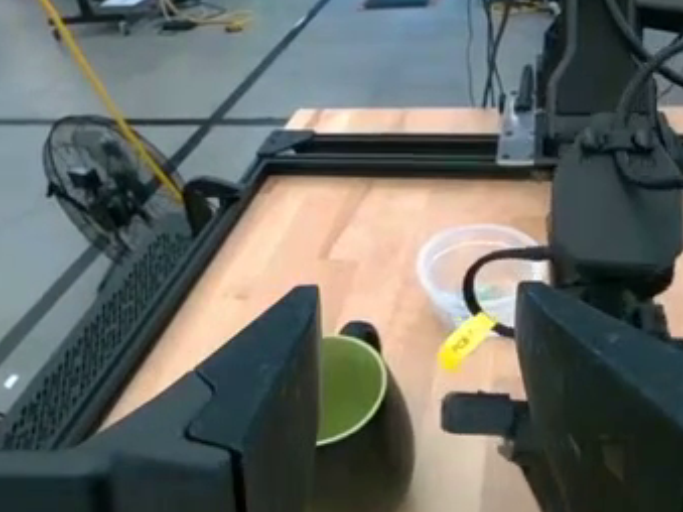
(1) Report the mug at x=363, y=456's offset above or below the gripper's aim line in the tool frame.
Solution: down by 8.2 in
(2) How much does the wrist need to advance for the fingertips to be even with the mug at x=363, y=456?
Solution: 7.7 in
